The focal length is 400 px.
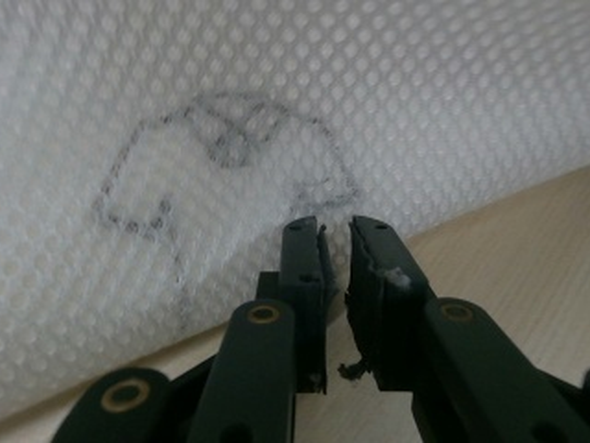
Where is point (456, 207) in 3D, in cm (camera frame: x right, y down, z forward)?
(4.9, -0.4, 12.0)

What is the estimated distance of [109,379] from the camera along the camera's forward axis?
0.060m

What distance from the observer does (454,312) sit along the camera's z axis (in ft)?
0.229

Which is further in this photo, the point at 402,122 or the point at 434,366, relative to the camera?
the point at 402,122

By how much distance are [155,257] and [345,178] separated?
5.3 cm

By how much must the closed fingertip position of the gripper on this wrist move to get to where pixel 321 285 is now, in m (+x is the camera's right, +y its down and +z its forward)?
(-0.007, 0.005, -0.037)

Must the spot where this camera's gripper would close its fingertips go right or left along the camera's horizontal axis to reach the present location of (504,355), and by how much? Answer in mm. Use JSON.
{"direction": "right", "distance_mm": 19}

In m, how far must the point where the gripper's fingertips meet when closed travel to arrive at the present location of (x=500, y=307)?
0.056

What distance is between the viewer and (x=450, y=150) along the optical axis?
114 mm

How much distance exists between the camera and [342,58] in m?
0.097

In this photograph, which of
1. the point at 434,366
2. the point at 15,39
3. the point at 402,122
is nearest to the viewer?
the point at 434,366

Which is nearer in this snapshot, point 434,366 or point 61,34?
point 434,366

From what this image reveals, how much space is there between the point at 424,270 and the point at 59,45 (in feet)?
0.366

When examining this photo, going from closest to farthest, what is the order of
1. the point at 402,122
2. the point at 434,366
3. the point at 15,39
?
the point at 434,366, the point at 15,39, the point at 402,122

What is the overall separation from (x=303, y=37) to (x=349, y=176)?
0.037 meters

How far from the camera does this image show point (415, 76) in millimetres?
103

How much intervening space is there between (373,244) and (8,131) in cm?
8.4

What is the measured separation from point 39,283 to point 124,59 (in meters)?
0.055

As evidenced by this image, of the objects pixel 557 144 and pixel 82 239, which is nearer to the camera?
pixel 82 239

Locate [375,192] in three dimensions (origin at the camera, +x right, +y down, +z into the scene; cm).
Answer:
(2.2, -0.8, 11.2)

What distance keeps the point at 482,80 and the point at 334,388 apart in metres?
0.089

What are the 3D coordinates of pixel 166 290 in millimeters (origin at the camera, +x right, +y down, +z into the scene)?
(-31, 17, 98)

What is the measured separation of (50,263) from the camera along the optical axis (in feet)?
0.309

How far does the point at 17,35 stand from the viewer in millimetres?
84

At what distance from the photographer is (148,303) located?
0.320 ft

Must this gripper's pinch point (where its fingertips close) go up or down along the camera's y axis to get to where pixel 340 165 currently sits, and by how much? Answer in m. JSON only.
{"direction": "up", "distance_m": 0.023}

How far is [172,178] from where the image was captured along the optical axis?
0.316ft
